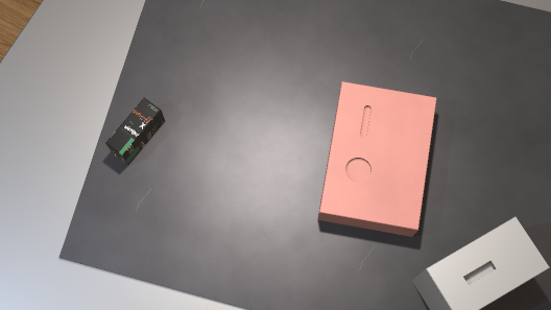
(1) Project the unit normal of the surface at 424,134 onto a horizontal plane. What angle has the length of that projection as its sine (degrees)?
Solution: approximately 0°
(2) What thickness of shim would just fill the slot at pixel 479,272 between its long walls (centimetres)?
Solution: approximately 0.8 cm
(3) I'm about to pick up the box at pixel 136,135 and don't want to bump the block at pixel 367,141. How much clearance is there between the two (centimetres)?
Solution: approximately 15.2 cm
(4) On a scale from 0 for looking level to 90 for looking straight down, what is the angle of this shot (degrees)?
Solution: approximately 73°
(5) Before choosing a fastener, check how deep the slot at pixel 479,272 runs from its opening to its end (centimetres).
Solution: approximately 0.7 cm
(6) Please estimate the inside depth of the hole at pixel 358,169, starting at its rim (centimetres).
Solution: approximately 0.3 cm
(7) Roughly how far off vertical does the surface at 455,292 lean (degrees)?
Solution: approximately 90°
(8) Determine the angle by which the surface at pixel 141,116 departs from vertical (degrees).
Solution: approximately 90°
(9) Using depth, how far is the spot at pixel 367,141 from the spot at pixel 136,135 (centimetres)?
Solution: approximately 20.2 cm
